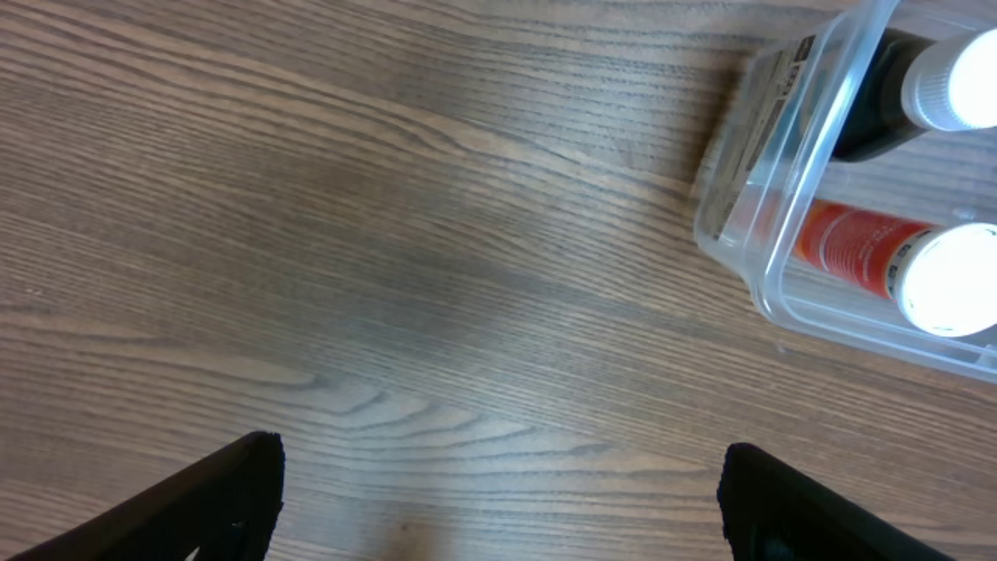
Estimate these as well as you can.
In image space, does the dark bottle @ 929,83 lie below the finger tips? No.
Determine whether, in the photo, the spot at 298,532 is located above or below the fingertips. In the photo, the spot at 298,532 is below the fingertips.
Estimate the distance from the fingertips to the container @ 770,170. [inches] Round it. 7 in in a straight line.
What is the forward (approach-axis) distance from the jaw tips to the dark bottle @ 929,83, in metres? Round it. Close to 0.10 m.
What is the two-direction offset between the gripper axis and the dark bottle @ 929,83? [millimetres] Move the gripper 138 mm to the right and 59 mm up.
